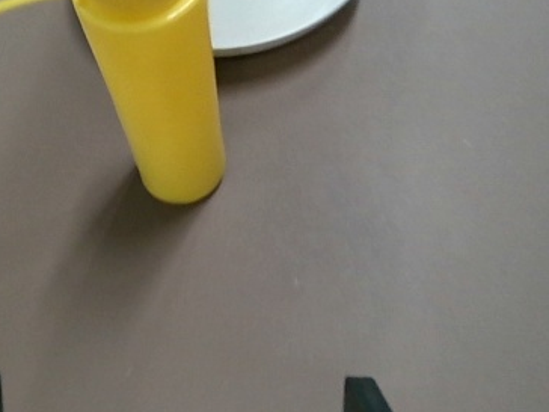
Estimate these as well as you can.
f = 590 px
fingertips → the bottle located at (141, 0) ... 11.9 cm
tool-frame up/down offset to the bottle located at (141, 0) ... 11.2 cm up
